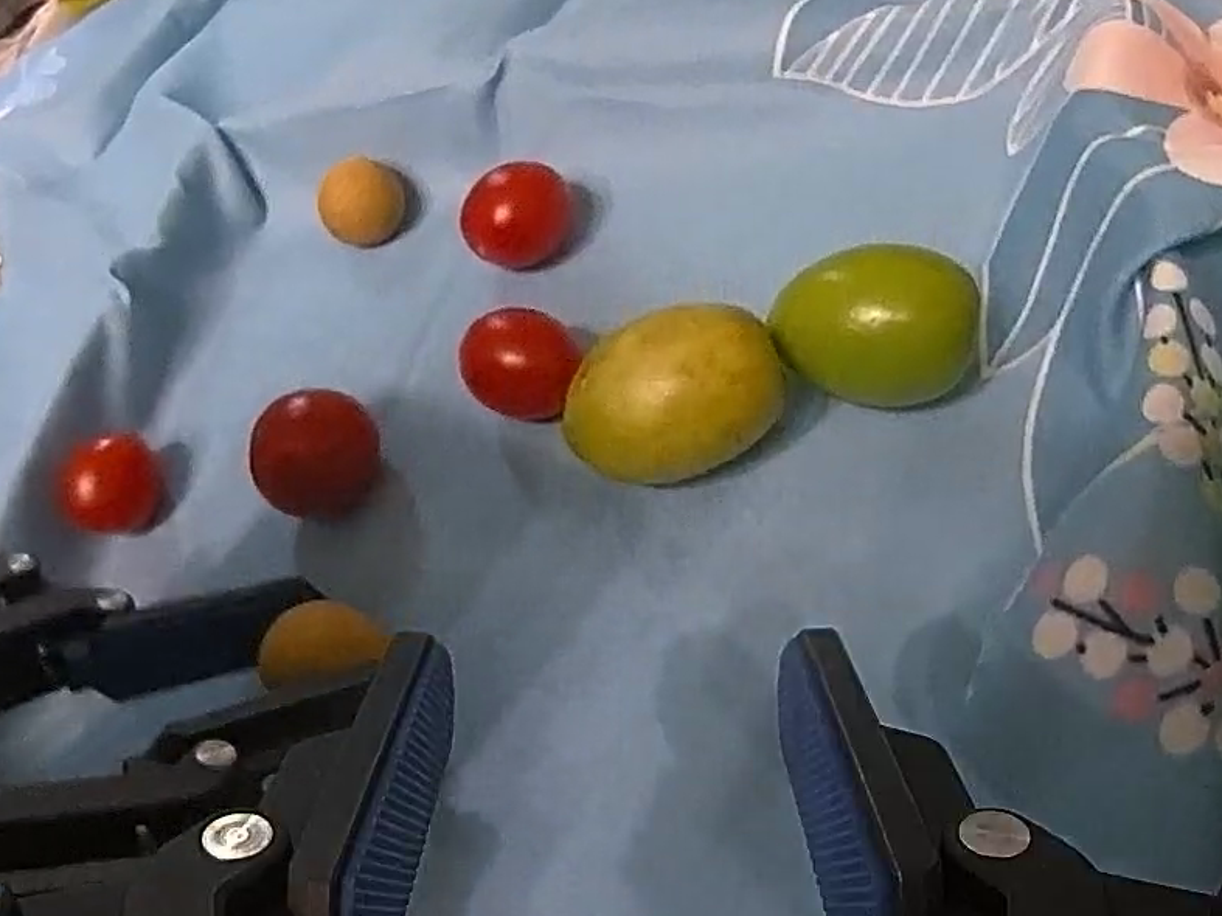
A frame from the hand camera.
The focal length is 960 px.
Q1. What distance separates the tomato at (513, 356) from the camera? Use centimeters.
A1. 21.1cm

Q2. Do you know how wide the yellow fruit at (685, 384) is? Use centimeters.
A2. 4.5cm

Q3. Between the yellow fruit at (685, 384) and the tomato at (513, 356), what's the distance? Use centimeters.
A3. 4.8cm

